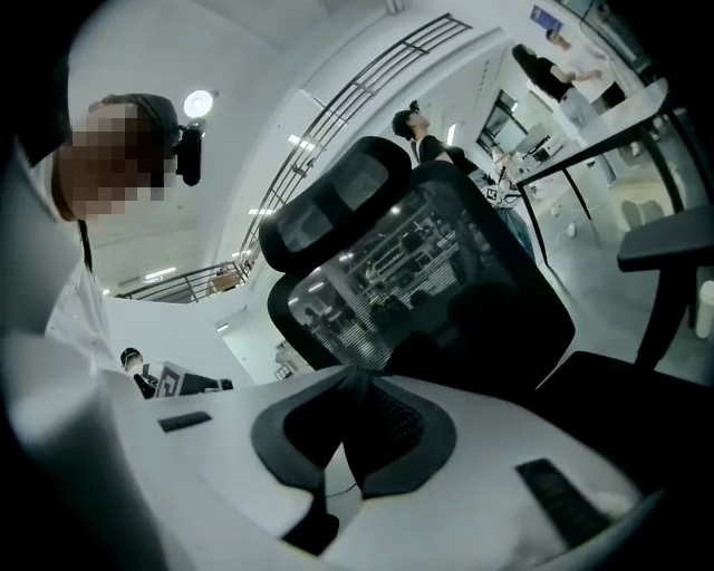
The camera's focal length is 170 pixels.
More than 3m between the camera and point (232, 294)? Yes
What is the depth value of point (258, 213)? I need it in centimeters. Estimated at 358.5cm.
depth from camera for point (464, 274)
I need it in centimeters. The camera is 28.2cm from point (464, 274).
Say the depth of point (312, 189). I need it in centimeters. 35.5cm, roughly.
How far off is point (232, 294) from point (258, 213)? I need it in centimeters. Close to 218.6cm.
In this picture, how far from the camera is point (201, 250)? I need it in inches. The camera is 201.3in from point (201, 250).
